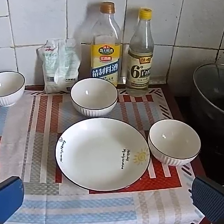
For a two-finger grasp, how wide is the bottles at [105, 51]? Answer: 7.3 cm
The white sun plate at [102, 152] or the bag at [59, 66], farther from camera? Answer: The bag
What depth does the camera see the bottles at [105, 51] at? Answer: 64.3 cm
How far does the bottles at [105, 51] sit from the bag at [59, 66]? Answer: 13.9 cm
